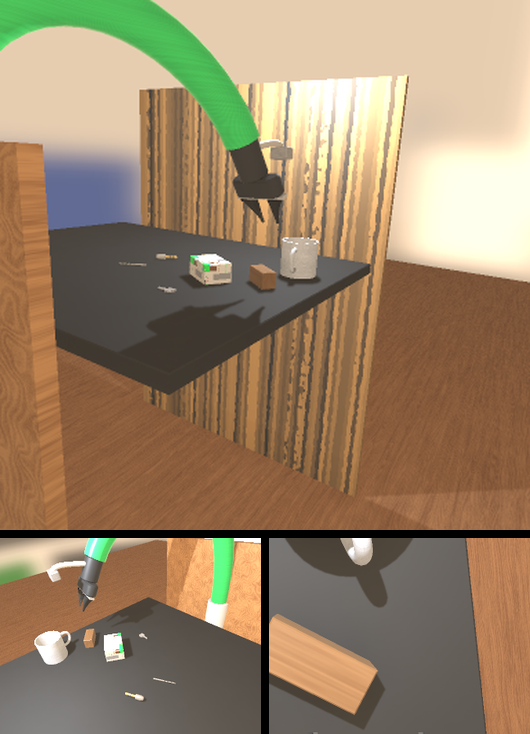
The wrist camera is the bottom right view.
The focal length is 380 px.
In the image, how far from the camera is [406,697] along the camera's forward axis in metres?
0.273

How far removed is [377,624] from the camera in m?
0.262

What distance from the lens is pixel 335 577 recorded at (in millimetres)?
252

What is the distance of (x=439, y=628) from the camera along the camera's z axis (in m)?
0.273
